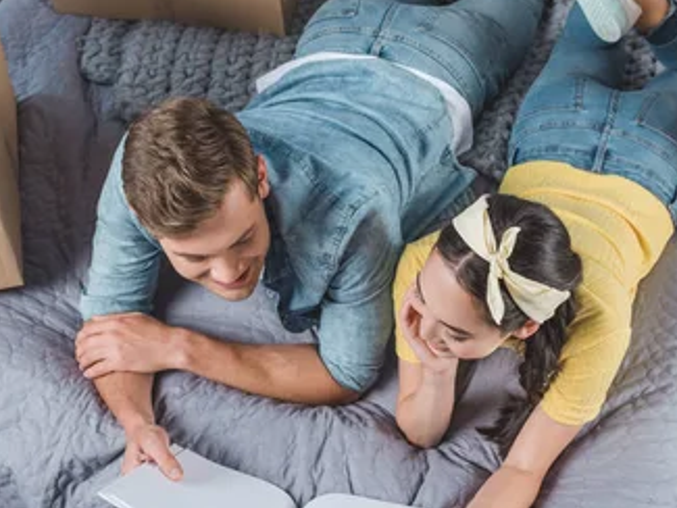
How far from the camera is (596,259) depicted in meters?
1.13

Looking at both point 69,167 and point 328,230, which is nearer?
point 328,230

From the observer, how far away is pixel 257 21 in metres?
1.54

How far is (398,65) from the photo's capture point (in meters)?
1.34

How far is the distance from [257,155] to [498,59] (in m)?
0.51

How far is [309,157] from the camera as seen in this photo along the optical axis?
3.75 feet

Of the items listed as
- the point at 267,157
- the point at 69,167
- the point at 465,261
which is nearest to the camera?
the point at 465,261

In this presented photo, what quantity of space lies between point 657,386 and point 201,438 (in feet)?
1.58

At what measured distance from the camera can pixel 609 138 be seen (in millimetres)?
1300

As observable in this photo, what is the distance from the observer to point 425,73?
52.9 inches

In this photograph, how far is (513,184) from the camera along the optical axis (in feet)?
4.17

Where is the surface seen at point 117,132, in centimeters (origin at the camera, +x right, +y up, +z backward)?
(-29, 16, -146)

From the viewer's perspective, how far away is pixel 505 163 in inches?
55.3

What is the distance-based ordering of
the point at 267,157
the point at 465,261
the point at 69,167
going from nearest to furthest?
the point at 465,261 < the point at 267,157 < the point at 69,167

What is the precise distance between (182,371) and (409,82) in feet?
1.43

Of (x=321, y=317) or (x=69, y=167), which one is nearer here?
(x=321, y=317)

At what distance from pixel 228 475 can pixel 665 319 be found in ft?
1.66

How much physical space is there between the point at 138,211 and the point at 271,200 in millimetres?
150

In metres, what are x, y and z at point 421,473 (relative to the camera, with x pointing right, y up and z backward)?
(0.08, -0.22, -1.11)

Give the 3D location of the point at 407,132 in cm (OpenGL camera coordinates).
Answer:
(8, 14, -126)

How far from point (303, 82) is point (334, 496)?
0.52 meters

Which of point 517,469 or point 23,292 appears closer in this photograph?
point 517,469

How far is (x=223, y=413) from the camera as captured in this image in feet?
3.82
